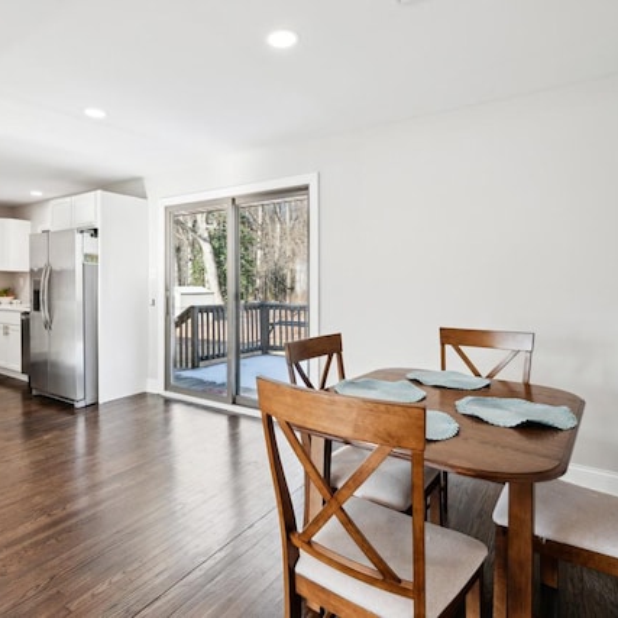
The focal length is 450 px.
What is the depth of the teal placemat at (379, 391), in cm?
192.2
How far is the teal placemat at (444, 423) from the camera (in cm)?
144.3
